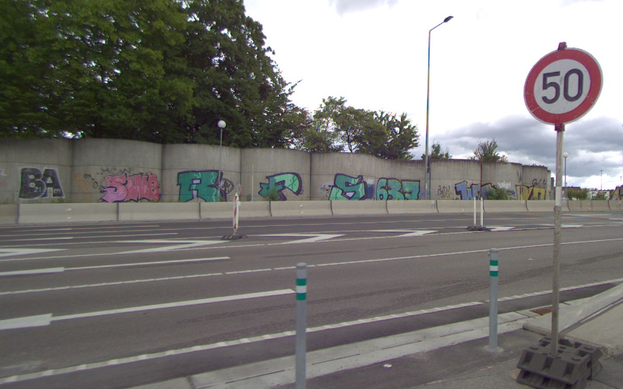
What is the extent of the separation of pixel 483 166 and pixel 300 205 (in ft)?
59.5

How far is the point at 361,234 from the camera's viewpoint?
13360 millimetres

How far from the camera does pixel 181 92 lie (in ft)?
84.8

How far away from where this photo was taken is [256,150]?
92.0ft

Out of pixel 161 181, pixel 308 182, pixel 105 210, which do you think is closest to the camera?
pixel 105 210

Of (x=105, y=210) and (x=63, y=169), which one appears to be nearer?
(x=105, y=210)

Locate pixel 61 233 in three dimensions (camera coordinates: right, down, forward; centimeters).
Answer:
(-772, 117, 1404)

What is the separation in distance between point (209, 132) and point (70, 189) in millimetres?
9187

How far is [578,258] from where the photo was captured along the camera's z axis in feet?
29.7

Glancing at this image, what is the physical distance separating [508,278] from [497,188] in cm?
2821

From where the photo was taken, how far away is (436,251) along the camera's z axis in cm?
1008

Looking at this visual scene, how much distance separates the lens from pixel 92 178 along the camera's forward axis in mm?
25441

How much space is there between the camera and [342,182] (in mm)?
29083

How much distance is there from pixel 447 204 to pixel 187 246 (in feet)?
63.3

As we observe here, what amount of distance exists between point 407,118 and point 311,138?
46.4 feet

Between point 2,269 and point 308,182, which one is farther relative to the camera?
point 308,182

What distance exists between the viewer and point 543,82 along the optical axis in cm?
328

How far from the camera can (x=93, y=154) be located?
83.4ft

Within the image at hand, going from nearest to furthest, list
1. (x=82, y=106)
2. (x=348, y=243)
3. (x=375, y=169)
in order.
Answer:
1. (x=348, y=243)
2. (x=82, y=106)
3. (x=375, y=169)

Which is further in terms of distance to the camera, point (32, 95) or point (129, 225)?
point (32, 95)

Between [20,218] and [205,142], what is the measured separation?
35.2ft

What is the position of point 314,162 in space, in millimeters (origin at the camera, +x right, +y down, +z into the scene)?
(259, -2131, 29594)

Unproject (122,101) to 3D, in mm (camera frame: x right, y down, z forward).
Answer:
(-10006, -4811, 23732)
